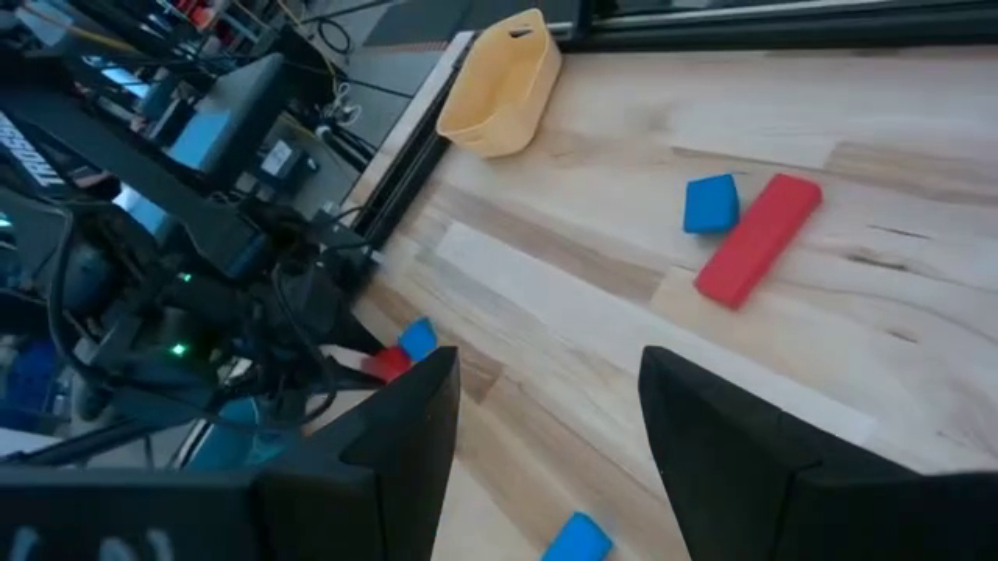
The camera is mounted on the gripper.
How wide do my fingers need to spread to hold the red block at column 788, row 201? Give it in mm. 31 mm
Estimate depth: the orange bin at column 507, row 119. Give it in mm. 499 mm
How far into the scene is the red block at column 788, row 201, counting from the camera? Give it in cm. 31.0 cm
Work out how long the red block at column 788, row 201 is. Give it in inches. 3.6 in
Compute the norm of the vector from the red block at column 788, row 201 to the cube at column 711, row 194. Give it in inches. 1.9 in
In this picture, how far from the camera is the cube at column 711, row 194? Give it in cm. 34.0 cm
